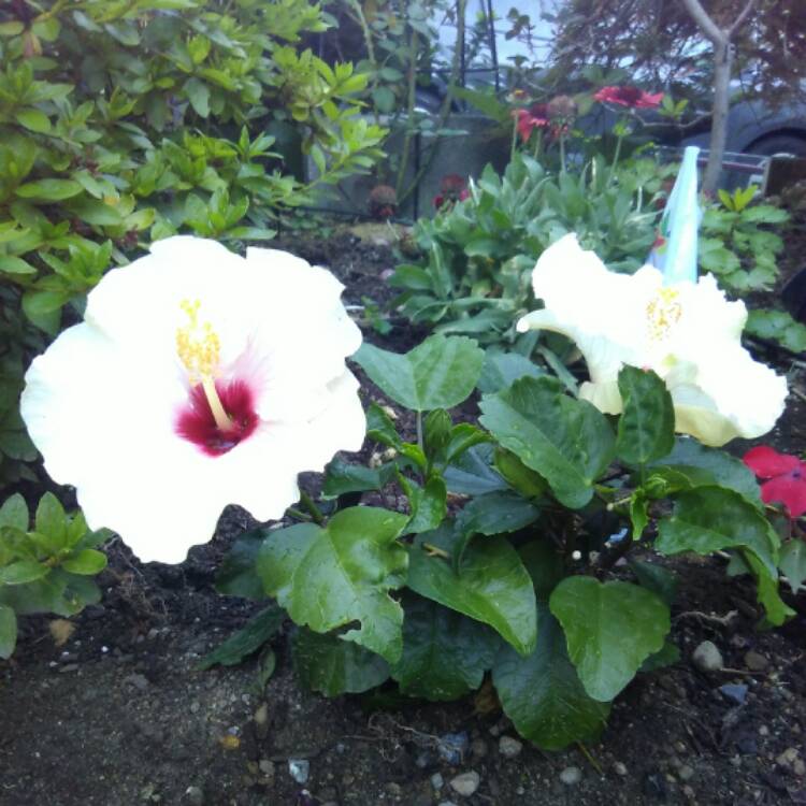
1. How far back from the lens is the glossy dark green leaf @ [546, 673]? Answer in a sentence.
The camera is separated from the glossy dark green leaf @ [546, 673] by 65.9 cm.
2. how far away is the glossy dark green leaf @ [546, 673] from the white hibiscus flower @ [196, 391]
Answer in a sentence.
The vector from the white hibiscus flower @ [196, 391] to the glossy dark green leaf @ [546, 673] has a length of 23.5 cm.
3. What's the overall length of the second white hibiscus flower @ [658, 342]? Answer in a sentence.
The length of the second white hibiscus flower @ [658, 342] is about 15.0 cm.
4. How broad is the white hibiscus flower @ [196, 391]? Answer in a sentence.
To fit around the white hibiscus flower @ [196, 391], the fingers should spread 16.1 cm.
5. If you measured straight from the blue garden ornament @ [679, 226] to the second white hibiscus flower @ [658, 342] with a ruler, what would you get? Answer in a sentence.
Between the blue garden ornament @ [679, 226] and the second white hibiscus flower @ [658, 342], the distance is 37.7 cm.
